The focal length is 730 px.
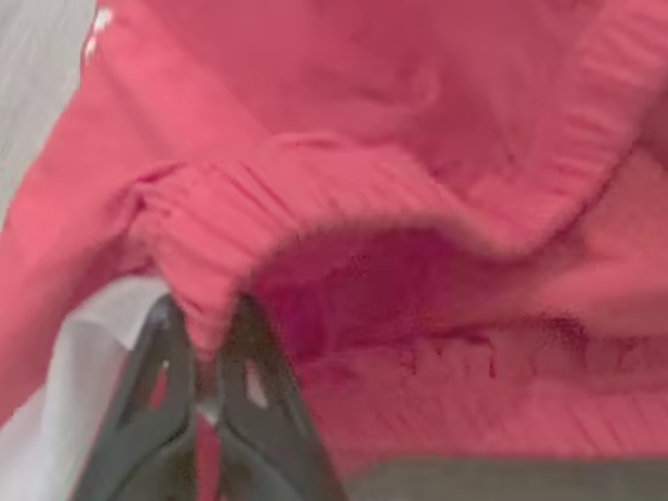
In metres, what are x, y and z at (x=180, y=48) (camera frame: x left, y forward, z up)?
(0.037, 0.172, 0.049)

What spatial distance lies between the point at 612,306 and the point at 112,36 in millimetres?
136

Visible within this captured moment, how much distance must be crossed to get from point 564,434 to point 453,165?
2.20 inches

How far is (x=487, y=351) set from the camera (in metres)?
0.153

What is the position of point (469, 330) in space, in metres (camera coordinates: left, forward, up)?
(-0.026, 0.153, -0.016)

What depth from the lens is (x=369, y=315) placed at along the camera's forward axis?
153 millimetres

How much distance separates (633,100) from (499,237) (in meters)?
0.030

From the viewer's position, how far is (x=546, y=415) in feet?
0.492

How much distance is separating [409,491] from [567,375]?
0.135ft

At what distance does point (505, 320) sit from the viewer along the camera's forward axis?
5.88 inches

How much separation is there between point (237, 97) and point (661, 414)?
0.350 feet

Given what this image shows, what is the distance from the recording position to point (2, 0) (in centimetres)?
94.5

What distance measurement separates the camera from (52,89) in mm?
825

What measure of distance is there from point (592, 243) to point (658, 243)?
1.1cm

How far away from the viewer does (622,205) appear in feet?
0.466

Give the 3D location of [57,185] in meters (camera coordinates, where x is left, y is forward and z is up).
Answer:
(0.077, 0.195, 0.019)

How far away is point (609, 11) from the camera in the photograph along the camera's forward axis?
0.123m

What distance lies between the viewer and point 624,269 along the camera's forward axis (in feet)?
0.457
